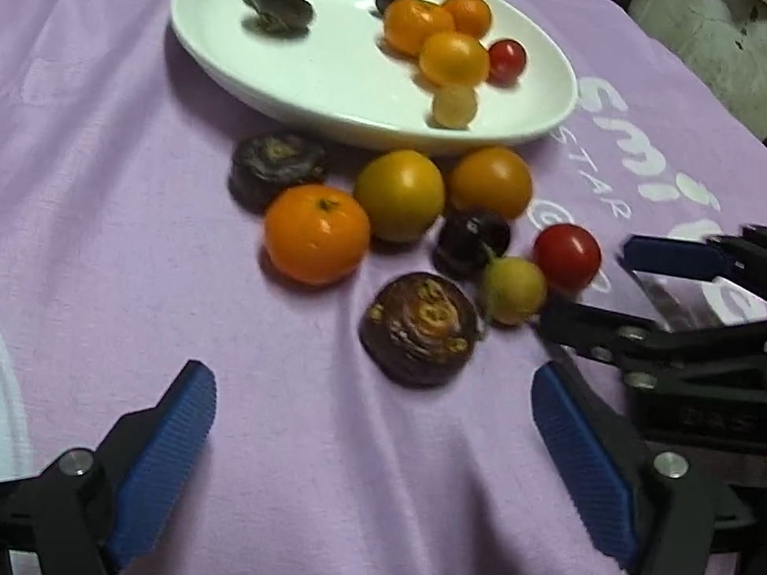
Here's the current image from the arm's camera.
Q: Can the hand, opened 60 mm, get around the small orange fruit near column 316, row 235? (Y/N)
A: Y.
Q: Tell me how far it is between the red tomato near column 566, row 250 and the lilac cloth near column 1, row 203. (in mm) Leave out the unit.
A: 231
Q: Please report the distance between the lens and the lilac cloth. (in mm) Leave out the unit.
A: 155
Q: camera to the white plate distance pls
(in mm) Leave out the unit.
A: 256
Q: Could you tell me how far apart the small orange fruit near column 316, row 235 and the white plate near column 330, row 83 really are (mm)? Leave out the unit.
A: 129
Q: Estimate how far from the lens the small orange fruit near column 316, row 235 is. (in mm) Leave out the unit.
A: 159
